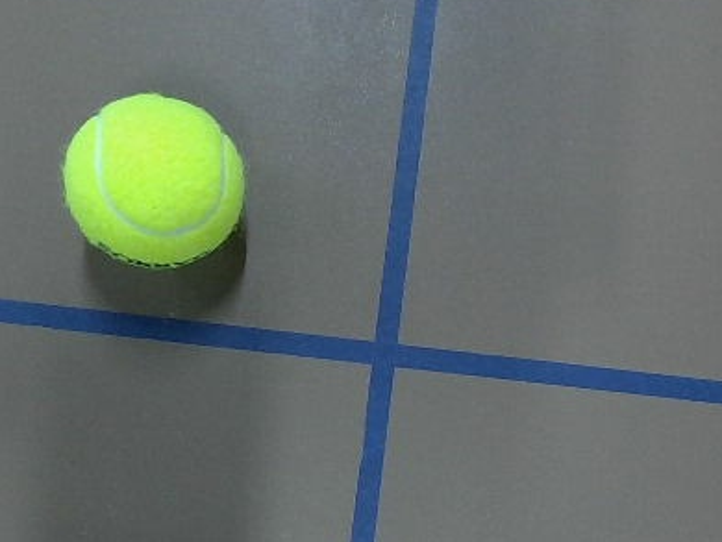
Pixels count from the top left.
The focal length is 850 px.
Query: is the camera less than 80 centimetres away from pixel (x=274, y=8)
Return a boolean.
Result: True
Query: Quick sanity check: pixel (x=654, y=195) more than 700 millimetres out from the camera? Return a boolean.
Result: False
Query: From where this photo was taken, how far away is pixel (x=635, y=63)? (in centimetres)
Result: About 39.2 centimetres
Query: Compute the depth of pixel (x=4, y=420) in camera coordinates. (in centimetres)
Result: About 36.5 centimetres
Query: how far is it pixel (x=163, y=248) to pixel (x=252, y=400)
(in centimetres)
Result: About 8.2 centimetres
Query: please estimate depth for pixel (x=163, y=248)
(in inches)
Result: About 12.8 inches
